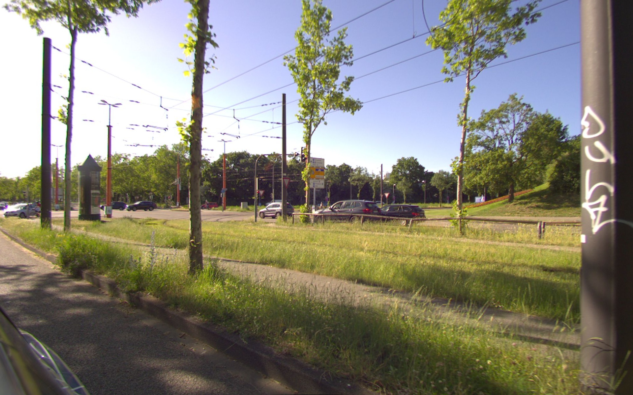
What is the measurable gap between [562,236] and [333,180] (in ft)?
203

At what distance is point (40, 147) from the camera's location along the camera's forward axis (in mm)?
14137

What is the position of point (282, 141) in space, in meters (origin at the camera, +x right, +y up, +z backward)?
(-1.94, 3.52, -21.51)

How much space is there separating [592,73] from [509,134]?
37.6 metres

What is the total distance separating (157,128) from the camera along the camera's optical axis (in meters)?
17.0

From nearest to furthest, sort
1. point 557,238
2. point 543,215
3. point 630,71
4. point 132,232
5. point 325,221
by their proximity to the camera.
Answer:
point 630,71, point 557,238, point 132,232, point 325,221, point 543,215

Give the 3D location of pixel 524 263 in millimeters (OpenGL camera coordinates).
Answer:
(4582, -1405, -7081)

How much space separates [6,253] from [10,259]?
2117 millimetres

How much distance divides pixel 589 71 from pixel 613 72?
0.45 ft

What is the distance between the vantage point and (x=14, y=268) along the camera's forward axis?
7.89 meters

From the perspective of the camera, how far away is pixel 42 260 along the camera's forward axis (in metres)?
8.94

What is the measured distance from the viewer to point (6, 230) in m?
18.5

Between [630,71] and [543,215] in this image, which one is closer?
[630,71]

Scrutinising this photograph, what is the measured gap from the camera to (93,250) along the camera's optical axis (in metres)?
8.17

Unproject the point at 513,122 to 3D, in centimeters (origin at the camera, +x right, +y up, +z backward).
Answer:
(2211, 787, -3600)

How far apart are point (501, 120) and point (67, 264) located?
38.4 meters

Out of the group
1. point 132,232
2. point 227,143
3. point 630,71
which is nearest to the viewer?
point 630,71

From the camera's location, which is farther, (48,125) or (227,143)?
(227,143)

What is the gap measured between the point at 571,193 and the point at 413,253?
32387 mm

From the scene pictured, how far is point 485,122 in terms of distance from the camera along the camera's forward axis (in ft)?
115

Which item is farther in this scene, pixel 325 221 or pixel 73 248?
pixel 325 221

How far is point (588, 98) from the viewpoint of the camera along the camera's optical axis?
206cm

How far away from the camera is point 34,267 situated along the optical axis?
26.2ft
